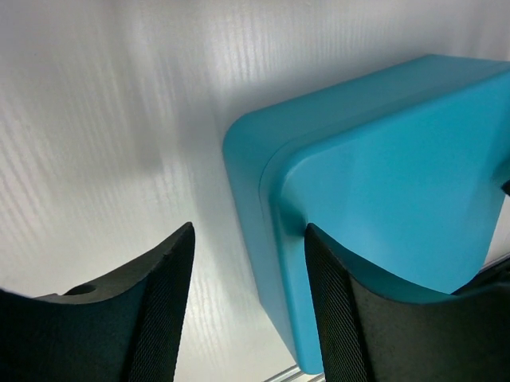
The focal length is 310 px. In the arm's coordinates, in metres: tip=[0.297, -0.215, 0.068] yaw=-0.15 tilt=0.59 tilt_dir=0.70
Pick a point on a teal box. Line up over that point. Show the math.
Teal box: pixel (385, 158)
Spot straight below the gripper: (213, 187)
Gap right in the picture ≈ 0.068 m
Gap up in the picture ≈ 0.030 m
Picture right, in the arm's axes = (cos(yaw), sin(yaw)) = (cos(-0.15), sin(-0.15)) = (0.989, -0.149)
Picture up, in the arm's axes = (-sin(yaw), cos(yaw)) = (0.149, 0.989)
Move = gap right × picture right + gap up × picture up = 0.068 × (0.989, -0.149) + 0.030 × (0.149, 0.989) = (0.072, 0.020) m
Target = tip + move = (0.297, -0.215) + (0.072, 0.020) = (0.369, -0.195) m
Length of the move = √(0.072² + 0.020²) = 0.075 m
Lined up before moving (within 0.02 m)? 0.075 ≥ 0.02, so no
